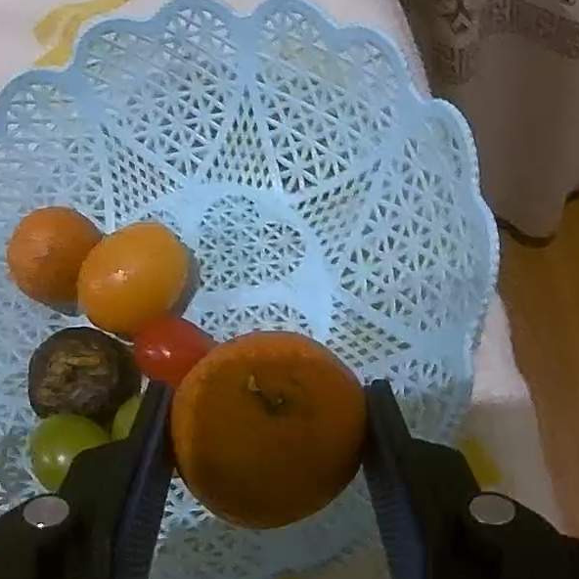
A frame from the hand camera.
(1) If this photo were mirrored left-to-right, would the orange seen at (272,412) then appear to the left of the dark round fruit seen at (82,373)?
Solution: Yes
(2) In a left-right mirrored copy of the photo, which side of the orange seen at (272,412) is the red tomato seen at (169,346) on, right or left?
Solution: Right
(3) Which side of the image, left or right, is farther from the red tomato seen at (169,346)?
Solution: Right
